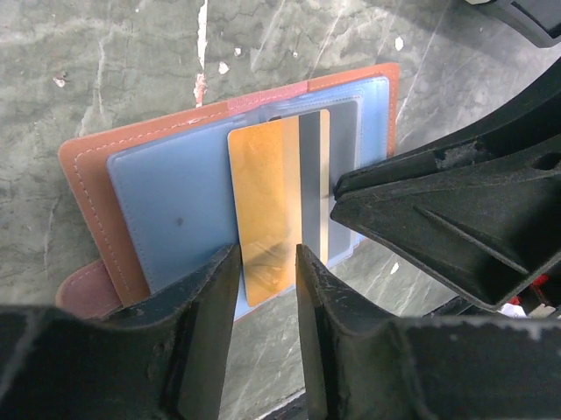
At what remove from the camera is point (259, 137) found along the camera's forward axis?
13.6 cm

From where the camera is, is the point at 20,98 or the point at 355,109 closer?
the point at 20,98

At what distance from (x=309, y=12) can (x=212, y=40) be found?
1.92 inches

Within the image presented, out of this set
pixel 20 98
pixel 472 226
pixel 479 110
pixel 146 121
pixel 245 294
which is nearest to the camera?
pixel 20 98

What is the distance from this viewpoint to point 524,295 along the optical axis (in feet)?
0.477

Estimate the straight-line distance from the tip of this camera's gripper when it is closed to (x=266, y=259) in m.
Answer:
0.014

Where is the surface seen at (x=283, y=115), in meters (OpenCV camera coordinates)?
(0.002, -0.040, 0.143)

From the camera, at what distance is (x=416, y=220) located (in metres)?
0.146

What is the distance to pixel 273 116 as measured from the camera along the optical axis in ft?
0.461

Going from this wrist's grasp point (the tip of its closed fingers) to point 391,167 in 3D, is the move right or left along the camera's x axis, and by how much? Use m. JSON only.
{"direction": "right", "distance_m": 0.051}

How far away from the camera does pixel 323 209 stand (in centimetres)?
17.4

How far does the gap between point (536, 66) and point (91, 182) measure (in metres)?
0.395

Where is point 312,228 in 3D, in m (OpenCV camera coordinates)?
(0.017, 0.008, 0.174)

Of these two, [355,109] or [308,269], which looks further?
[355,109]

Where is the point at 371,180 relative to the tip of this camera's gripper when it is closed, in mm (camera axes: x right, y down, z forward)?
(43, -34, 16)

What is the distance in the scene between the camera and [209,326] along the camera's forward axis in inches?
3.20

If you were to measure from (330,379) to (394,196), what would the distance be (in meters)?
0.100

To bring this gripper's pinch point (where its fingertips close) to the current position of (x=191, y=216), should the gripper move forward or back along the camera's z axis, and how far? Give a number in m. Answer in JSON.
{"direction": "back", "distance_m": 0.020}

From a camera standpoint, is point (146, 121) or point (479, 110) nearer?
point (146, 121)

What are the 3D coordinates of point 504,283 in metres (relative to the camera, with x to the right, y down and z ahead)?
(0.094, 0.030, 0.142)

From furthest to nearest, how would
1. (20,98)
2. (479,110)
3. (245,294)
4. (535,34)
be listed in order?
1. (479,110)
2. (535,34)
3. (245,294)
4. (20,98)

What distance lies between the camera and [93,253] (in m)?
0.119

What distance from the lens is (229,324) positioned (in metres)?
0.115

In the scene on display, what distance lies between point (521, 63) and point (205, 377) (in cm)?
36.3

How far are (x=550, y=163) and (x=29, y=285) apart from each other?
0.585ft

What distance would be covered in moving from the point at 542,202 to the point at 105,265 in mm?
162

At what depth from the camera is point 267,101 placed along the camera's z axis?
0.464 feet
